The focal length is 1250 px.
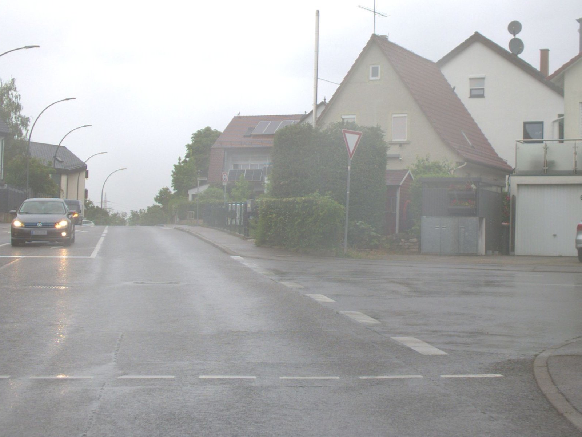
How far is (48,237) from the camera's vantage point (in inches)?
1451

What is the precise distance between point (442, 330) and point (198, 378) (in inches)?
185

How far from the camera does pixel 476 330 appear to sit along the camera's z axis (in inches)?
582

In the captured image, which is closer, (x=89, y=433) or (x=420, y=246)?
(x=89, y=433)

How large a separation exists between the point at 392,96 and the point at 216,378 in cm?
5221

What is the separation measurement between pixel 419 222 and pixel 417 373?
2985cm

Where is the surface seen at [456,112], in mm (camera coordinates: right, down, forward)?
(8550, -5424, 64448)

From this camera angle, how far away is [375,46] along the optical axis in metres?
61.8

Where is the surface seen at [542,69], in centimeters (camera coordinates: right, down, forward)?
(1425, -842, 7078)

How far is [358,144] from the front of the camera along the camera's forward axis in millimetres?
31508

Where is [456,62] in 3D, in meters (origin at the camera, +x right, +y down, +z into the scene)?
(9.72, -9.10, 73.09)

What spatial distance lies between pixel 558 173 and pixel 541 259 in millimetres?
5736

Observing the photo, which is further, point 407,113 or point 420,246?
point 407,113

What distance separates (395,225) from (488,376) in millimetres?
27822

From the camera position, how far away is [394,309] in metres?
17.3

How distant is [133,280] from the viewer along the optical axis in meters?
22.3

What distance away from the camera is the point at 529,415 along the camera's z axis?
903cm

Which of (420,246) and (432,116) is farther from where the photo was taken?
(432,116)

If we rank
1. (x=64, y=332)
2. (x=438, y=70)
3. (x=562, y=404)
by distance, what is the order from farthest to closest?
1. (x=438, y=70)
2. (x=64, y=332)
3. (x=562, y=404)

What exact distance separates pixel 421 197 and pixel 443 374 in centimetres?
3064

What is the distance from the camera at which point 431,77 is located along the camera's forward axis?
65075 mm

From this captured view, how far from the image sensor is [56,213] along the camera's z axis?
36839 millimetres

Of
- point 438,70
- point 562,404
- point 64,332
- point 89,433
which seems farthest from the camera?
point 438,70
